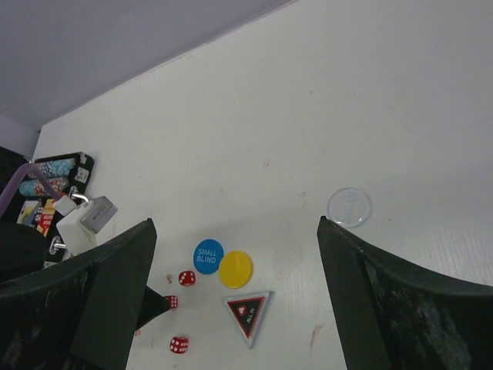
the red die at 179,346 offset from gripper (L/R) (inches; use signs: + is right) = -3.4
the yellow disc at 235,267 lateral offset from the fingertips (inches; positive means right) = -0.4
the dark triangular token at 247,308 depth estimate (inches) = 14.7
the blue disc at 209,253 separation from fingertips (inches) = 11.8
the yellow disc at 235,267 camera distance (inches) = 16.0
the red die at 179,346 forward distance from tips along the tool axis (inches) = 0.6
